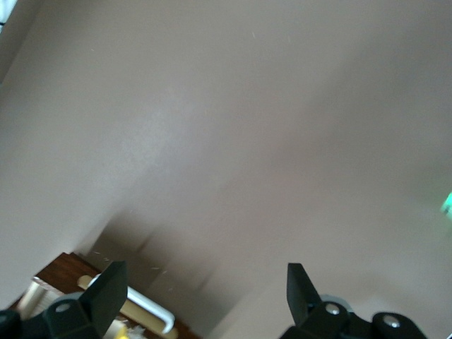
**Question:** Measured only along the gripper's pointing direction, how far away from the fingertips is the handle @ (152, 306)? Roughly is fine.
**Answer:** Moving straight along its axis, the tool tip reaches the level of the handle @ (152, 306) after 0.30 m.

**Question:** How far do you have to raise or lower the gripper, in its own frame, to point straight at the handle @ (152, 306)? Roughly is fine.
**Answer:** The up/down offset of the handle @ (152, 306) from the tool axis, in the gripper frame, is 0.22 m down.

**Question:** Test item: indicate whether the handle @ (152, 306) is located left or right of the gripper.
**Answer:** The side of the gripper that the handle @ (152, 306) is on is the left.

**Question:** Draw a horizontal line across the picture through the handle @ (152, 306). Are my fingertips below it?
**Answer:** No.

